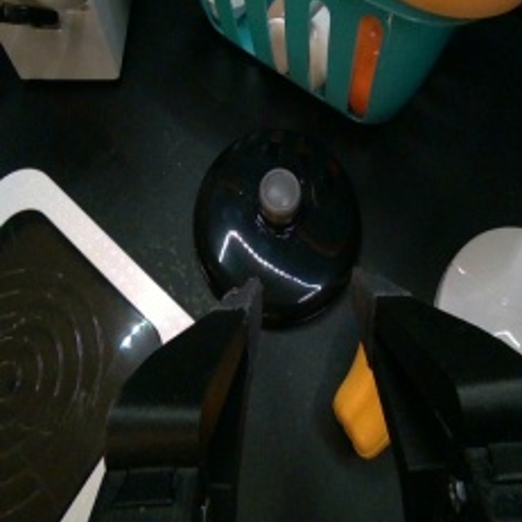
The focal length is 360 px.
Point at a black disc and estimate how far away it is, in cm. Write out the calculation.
Location: (276, 209)
Edges: (195, 228), (358, 228)
Span in the image = 358 − 195 = 163 px
Real span ≈ 11.0 cm
Depth = focal length × real span / span in the image = 360 × 11.0 / 163 = 24.3 cm
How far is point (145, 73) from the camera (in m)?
0.299
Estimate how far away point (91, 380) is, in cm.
18.6
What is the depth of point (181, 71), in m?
0.302
